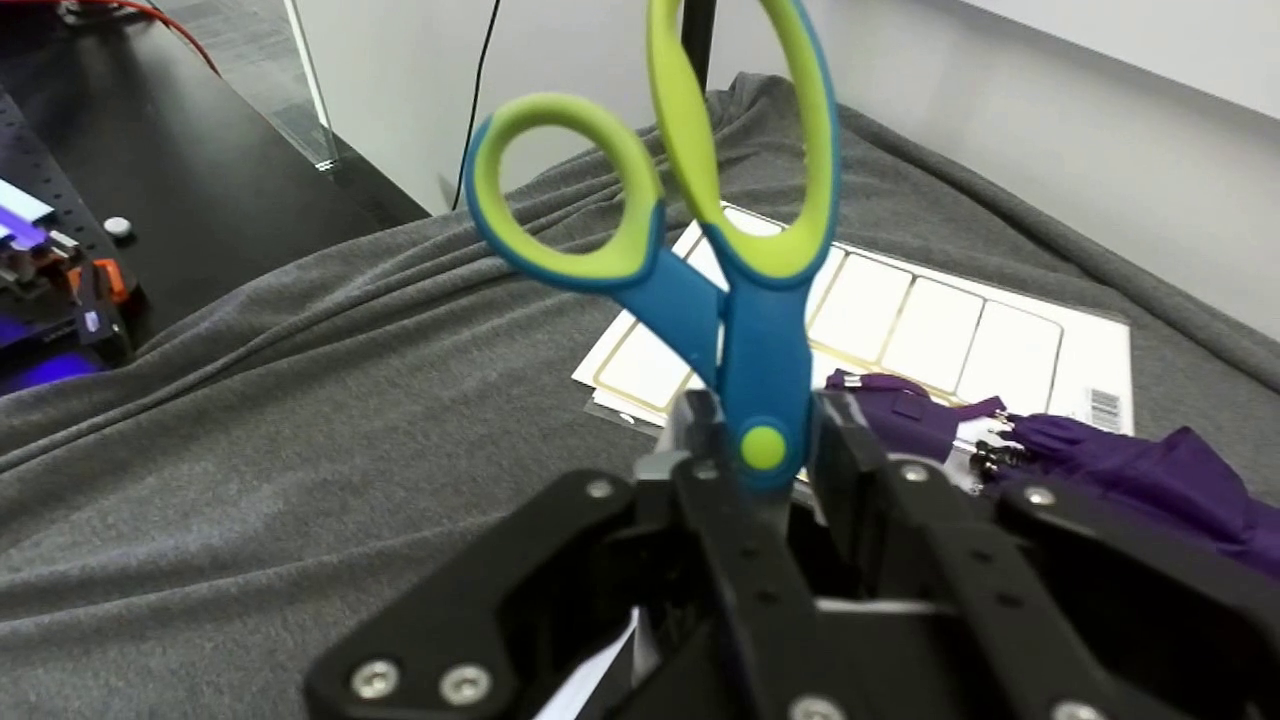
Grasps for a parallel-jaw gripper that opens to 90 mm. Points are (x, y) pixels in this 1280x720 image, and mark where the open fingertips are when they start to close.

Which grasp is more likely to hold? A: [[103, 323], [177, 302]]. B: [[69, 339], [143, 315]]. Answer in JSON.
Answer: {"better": "B", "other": "finger_hits_object"}

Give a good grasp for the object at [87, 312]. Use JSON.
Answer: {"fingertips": [[71, 323], [138, 303]]}

